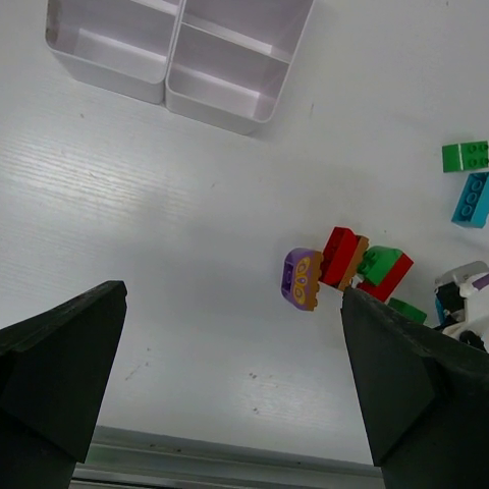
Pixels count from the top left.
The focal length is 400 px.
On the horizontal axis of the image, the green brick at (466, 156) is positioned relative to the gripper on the right.
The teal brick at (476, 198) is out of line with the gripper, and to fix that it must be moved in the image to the left.
